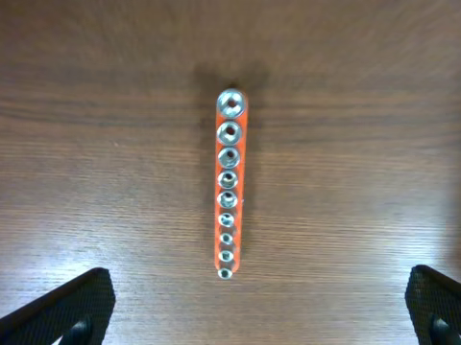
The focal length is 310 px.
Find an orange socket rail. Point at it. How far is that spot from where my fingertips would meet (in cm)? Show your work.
Where the fingertips would meet: at (259, 283), depth ≈ 9.5 cm
Orange socket rail: at (232, 102), depth ≈ 17.1 cm
Ahead = object depth - fingertip depth = 17.1 - 9.5 = 7.6 cm
Right of the fingertips ≈ -1.5 cm
Down from the fingertips ≈ -7.3 cm
Total distance = sqrt(ahead^2 + right^2 + down^2) = sqrt(7.6^2 + (-1.5)^2 + (-7.3)^2) = 10.6 cm
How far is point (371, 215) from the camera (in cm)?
21.1
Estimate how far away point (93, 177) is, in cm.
20.2
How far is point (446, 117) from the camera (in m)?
0.194
